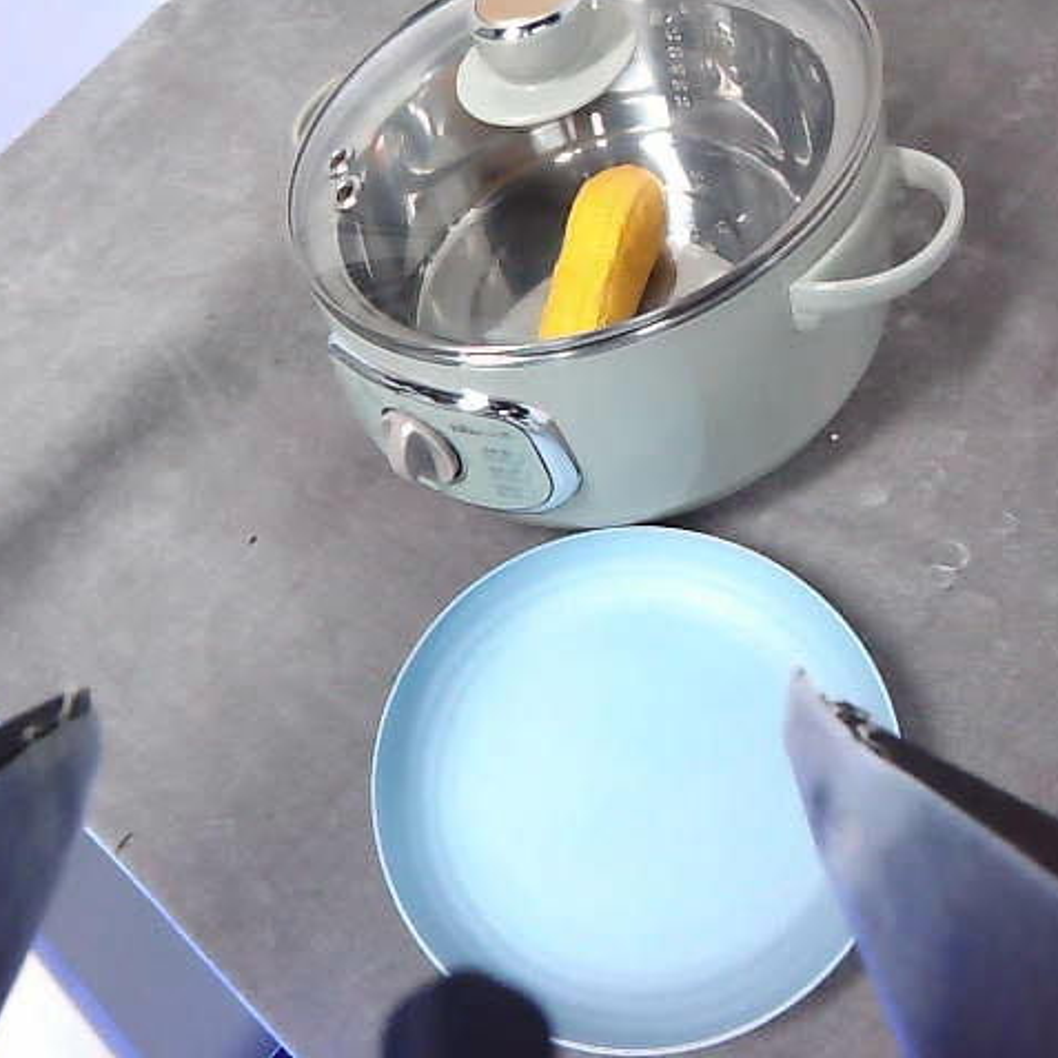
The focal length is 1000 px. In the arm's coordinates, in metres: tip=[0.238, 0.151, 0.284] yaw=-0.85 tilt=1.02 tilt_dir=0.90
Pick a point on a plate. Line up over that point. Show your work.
Plate: at (633, 781)
Going straight down, the gripper lands at: (653, 1036)
Offset right in the image ~ 0.001 m
Offset up in the image ~ 0.088 m
Image right, in the arm's axes = (cos(yaw), sin(yaw)) = (cos(-0.85), sin(-0.85)) = (0.660, -0.751)
Image up, in the arm's axes = (-sin(yaw), cos(yaw)) = (0.751, 0.660)
Move = offset right * image right + offset up * image up = 0.001 * (0.660, -0.751) + 0.088 * (0.751, 0.660) = (0.067, 0.057) m
Target = tip + move = (0.238, 0.151) + (0.067, 0.057) = (0.305, 0.208) m
Distance to move = sqrt(0.067**2 + 0.057**2) = 0.088 m
Already lined up (within 0.02 m)? 0.088 >= 0.02, so no
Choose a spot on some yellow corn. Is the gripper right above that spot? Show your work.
Yellow corn: at (599, 249)
Going straight down, the gripper lands at: (653, 1036)
Offset right in the image ~ 0.018 m (as if seen from straight overhead; perspective puts the point's pixel left of the landing spot)
Offset up in the image ~ 0.287 m
Image right, in the arm's axes = (cos(yaw), sin(yaw)) = (cos(-0.85), sin(-0.85)) = (0.660, -0.751)
Image up, in the arm's axes = (-sin(yaw), cos(yaw)) = (0.751, 0.660)
Move = offset right * image right + offset up * image up = 0.018 * (0.660, -0.751) + 0.287 * (0.751, 0.660) = (0.227, 0.176) m
Target = tip + move = (0.238, 0.151) + (0.227, 0.176) = (0.465, 0.327) m
Distance to move = sqrt(0.227**2 + 0.176**2) = 0.287 m
Lined up (within 0.02 m)? 0.287 >= 0.02, so no
